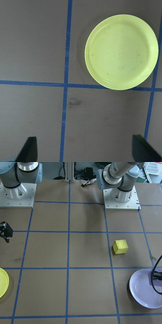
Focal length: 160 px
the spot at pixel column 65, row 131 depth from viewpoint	437mm.
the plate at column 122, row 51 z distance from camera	407mm.
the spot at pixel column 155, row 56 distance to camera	407mm.
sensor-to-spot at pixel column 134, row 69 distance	417mm.
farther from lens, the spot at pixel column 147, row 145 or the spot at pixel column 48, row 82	The spot at pixel column 48, row 82.
